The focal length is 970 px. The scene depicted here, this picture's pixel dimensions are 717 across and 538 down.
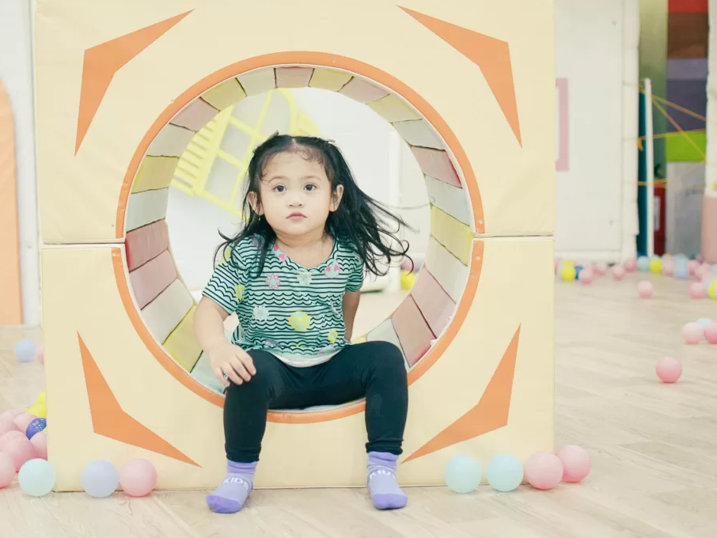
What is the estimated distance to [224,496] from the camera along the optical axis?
1.67 m

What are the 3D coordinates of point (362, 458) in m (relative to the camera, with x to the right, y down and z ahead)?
(0.01, 0.35, 1.81)

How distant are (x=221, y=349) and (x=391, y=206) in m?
2.64

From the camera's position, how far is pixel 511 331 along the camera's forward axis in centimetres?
181

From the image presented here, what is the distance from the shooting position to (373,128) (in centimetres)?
429

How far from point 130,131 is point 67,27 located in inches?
8.5

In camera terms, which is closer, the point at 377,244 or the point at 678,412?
the point at 377,244

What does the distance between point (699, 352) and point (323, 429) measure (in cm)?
176

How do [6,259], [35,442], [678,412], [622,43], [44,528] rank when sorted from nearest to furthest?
[44,528]
[35,442]
[678,412]
[6,259]
[622,43]

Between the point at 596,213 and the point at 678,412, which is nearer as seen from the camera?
the point at 678,412

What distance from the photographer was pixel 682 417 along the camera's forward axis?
7.66ft

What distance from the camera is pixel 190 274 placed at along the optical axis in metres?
4.00

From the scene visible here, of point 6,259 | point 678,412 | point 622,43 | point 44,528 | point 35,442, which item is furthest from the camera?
point 622,43

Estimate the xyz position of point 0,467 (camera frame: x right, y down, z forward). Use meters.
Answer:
(-0.66, 0.37, 1.78)

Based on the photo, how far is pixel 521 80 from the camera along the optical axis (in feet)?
5.88

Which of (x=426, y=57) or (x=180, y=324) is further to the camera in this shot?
(x=180, y=324)

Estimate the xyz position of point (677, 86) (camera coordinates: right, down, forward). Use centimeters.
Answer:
(191, -109, 581)

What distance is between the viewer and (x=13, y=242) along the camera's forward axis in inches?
143

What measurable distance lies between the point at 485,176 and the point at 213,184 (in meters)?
2.33

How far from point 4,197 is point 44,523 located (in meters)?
2.24

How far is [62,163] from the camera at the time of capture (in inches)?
69.2

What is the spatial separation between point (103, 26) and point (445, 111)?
0.64 meters

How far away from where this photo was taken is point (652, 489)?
1792 mm
